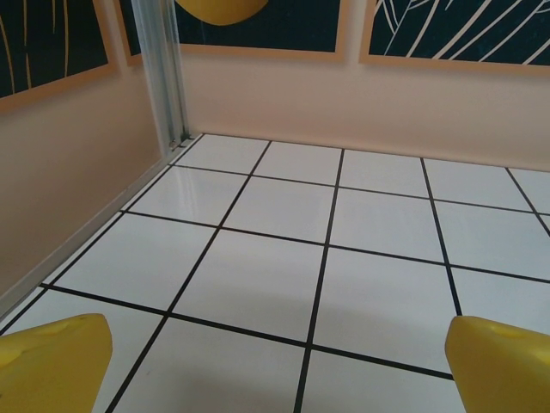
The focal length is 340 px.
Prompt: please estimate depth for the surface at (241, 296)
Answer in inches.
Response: 9.8 inches.

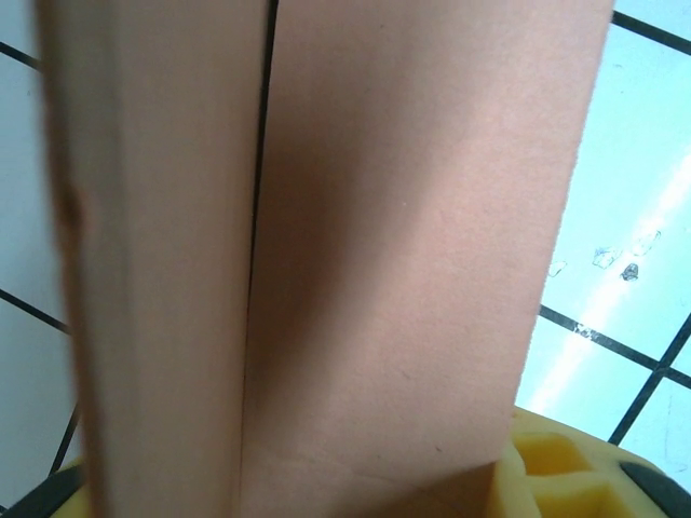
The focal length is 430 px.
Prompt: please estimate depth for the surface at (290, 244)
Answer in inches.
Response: 2.1 inches.

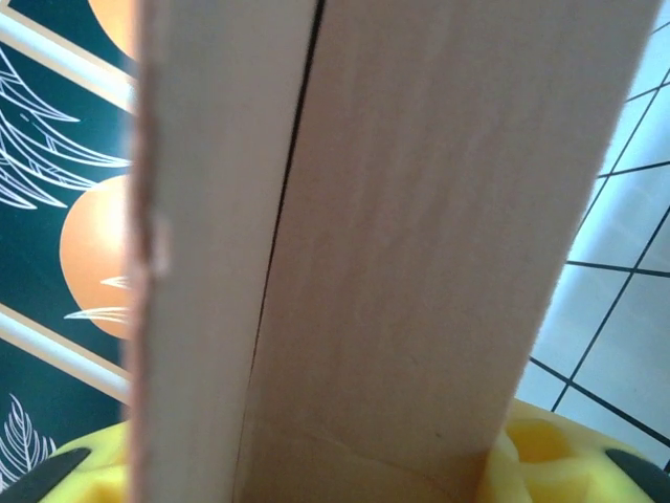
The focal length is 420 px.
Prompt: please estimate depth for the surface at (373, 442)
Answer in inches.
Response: 2.6 inches.

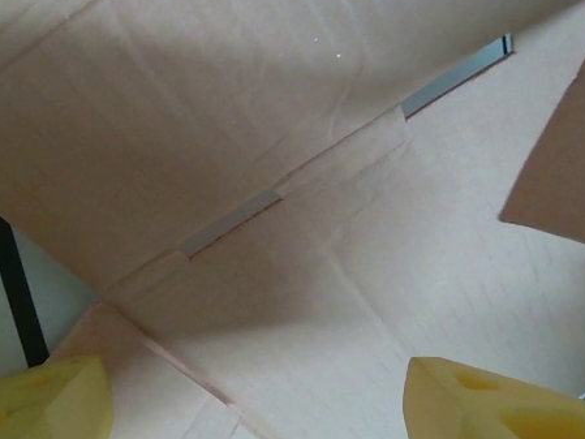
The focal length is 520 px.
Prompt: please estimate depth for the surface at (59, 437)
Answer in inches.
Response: 2.9 inches.

